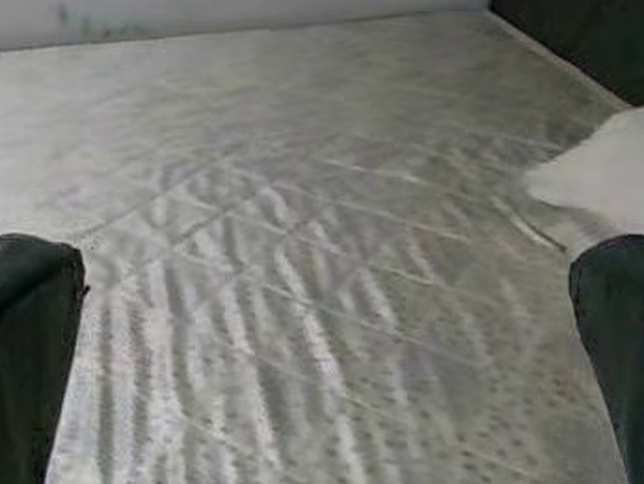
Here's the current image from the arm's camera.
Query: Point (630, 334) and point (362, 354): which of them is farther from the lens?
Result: point (362, 354)
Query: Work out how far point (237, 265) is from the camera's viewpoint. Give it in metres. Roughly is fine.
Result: approx. 0.81m
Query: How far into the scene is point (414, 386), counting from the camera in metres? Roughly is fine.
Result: approx. 0.67m
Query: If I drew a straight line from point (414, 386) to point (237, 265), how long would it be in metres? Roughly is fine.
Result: approx. 0.24m
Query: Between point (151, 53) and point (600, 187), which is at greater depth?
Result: point (151, 53)
